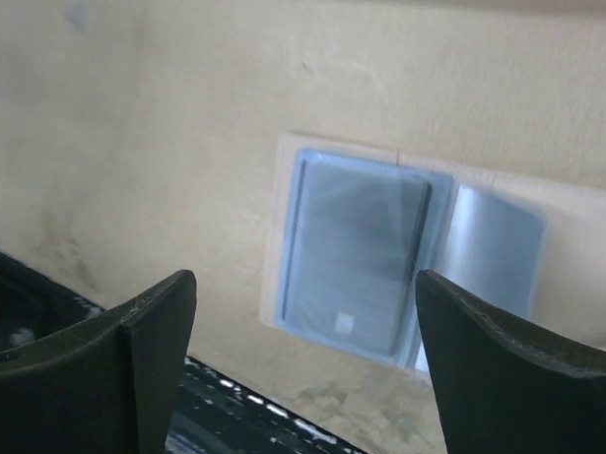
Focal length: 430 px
how much farther point (x=443, y=446) is than point (x=542, y=435) ... 0.144 m
point (x=282, y=29) distance to camera ... 0.204 m
closer one (point (x=80, y=421), point (x=344, y=421)) ... point (x=80, y=421)
true distance point (x=282, y=29) to point (x=80, y=421) ... 0.184 m
point (x=231, y=126) camera depth ... 0.225 m
